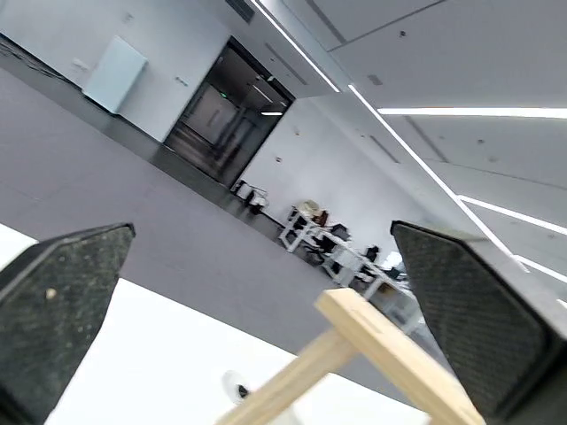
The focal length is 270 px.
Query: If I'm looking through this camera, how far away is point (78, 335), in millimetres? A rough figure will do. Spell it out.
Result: seventy-two millimetres
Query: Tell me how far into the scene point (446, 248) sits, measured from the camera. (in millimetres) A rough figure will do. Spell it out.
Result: sixty-seven millimetres
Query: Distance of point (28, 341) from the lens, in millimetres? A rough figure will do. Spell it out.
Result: fifty-four millimetres
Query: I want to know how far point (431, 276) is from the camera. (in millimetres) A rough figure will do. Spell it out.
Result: seventy-three millimetres
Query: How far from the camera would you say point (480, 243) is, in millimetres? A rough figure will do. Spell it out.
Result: sixty-two millimetres
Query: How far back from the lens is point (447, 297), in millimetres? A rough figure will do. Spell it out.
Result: sixty-six millimetres
